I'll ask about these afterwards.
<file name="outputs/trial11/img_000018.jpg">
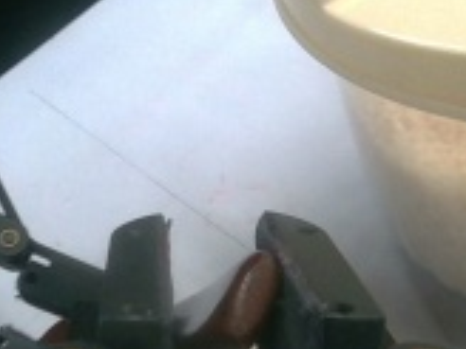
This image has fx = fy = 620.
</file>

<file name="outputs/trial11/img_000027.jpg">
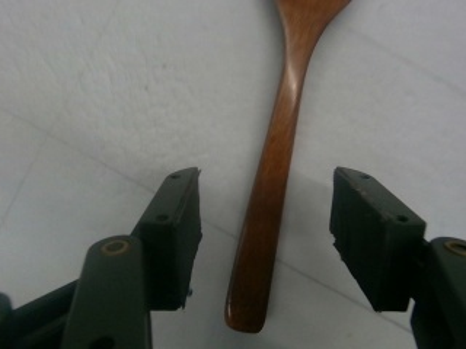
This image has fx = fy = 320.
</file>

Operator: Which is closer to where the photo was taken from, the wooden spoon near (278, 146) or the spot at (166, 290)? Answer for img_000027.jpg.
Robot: The spot at (166, 290).
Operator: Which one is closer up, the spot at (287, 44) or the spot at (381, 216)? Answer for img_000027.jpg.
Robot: The spot at (381, 216).
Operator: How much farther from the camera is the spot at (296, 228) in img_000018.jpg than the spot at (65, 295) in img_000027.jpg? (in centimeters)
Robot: 4 centimetres.
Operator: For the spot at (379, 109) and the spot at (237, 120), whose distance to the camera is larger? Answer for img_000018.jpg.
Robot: The spot at (237, 120).
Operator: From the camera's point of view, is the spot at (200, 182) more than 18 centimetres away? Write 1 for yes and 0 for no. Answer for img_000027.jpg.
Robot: 0
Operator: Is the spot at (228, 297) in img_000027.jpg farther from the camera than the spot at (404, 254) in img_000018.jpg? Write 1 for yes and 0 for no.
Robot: 0
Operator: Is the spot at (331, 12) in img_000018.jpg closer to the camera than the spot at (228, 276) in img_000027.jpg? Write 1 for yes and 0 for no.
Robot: 0
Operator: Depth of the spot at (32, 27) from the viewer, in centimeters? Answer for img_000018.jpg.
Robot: 125 centimetres.
